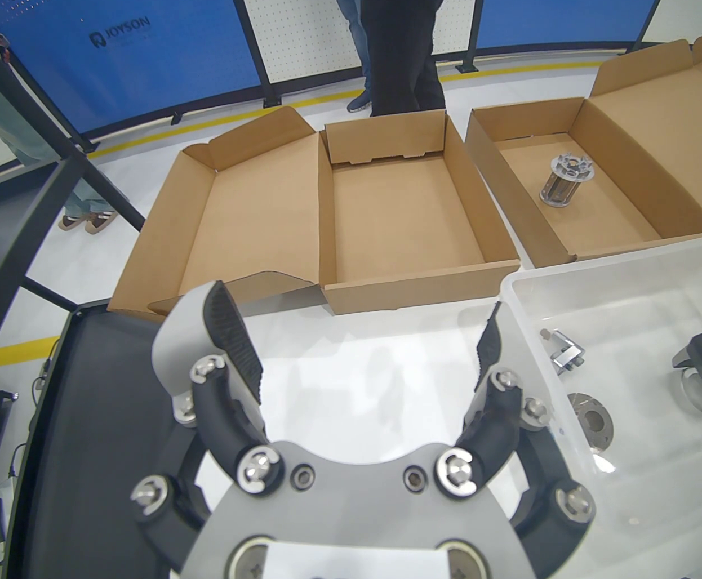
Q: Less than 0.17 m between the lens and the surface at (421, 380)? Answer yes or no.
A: no
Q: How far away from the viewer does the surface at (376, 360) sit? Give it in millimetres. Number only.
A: 306
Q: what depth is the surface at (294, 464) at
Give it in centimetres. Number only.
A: 6.3
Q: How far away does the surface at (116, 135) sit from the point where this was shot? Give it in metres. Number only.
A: 1.742
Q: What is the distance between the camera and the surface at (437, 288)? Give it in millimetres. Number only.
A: 302
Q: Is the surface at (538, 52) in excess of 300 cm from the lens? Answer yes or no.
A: no
